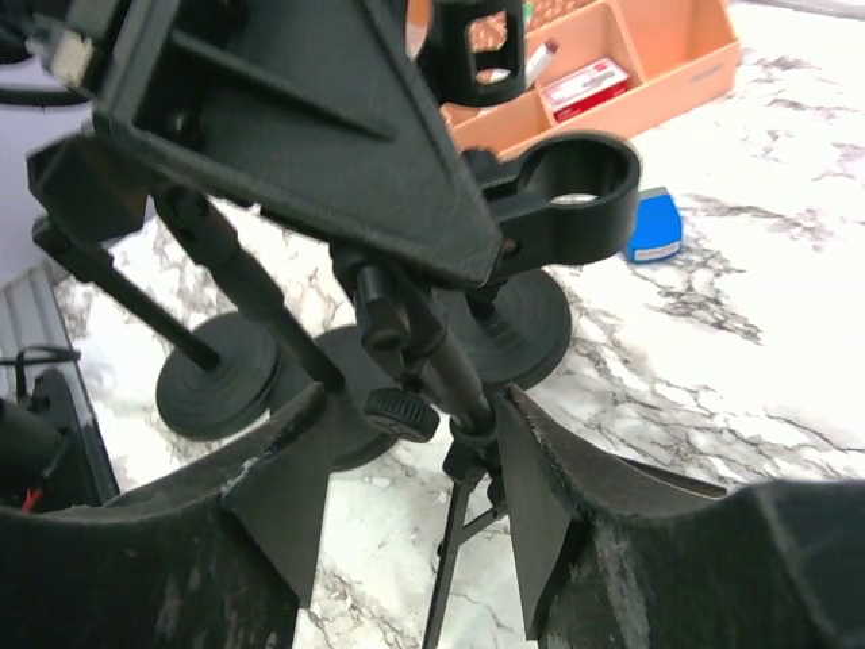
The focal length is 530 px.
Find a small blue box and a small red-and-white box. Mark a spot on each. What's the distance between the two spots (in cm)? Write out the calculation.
Small blue box: at (656, 239), depth ≈ 35.7 cm
Small red-and-white box: at (589, 87), depth ≈ 43.4 cm
Offset across the image ≈ 14.1 cm
Depth offset = 43.4 − 35.7 = 7.7 cm
Total distance = √(offset across the image² + depth offset²) = √(14.1² + 7.7²) = 16.1 cm
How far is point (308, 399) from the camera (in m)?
0.129
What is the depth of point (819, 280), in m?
0.325
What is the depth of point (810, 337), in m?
0.306
